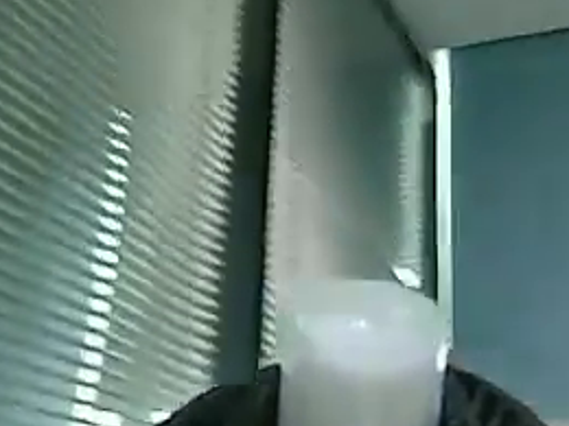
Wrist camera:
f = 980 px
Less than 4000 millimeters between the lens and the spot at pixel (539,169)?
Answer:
yes
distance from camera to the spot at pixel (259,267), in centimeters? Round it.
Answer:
136 centimeters
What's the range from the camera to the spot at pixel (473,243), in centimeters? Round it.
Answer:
196 centimeters
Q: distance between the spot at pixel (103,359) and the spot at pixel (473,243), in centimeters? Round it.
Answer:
105 centimeters
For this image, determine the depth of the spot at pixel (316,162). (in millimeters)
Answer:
1505 millimeters
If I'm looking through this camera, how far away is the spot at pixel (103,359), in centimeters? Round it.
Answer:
110 centimeters
